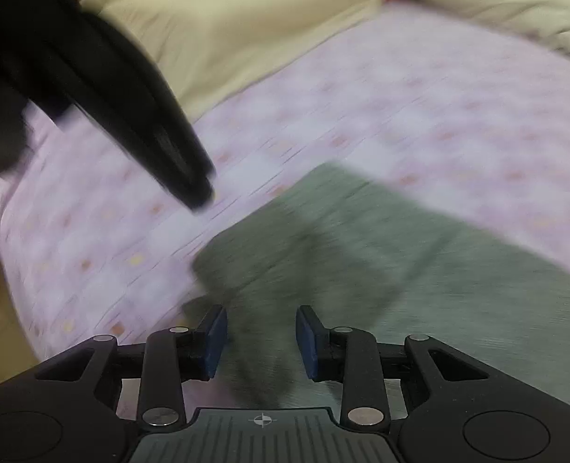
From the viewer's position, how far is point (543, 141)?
0.288 meters

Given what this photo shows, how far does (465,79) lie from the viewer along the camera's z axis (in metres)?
0.377

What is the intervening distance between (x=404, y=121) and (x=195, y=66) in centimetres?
28.5

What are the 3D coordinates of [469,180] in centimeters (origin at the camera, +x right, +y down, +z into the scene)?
(15.7, -4.4, 26.4)

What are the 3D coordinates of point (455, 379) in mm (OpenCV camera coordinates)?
(43, 36, 74)

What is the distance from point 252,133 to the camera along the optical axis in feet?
1.117

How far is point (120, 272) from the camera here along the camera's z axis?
0.824ft

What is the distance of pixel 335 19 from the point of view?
0.558 meters

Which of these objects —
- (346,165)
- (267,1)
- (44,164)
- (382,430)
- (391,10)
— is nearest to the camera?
(382,430)

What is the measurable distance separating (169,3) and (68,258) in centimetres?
41.8

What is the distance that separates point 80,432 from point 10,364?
77.4cm

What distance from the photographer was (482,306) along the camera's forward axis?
17.9 centimetres

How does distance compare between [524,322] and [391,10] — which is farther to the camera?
[391,10]

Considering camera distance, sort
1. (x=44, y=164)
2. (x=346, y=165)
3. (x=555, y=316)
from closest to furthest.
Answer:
(x=555, y=316) < (x=346, y=165) < (x=44, y=164)

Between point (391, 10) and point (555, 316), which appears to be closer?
point (555, 316)

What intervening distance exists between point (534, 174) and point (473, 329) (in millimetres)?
186

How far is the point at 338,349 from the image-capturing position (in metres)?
0.094

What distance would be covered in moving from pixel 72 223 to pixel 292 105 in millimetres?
263

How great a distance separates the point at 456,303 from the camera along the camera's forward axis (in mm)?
183

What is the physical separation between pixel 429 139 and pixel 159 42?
416mm

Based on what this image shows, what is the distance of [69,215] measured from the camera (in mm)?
307

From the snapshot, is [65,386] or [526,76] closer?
[65,386]

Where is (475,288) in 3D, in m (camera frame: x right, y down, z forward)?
(0.116, 0.033, 0.187)
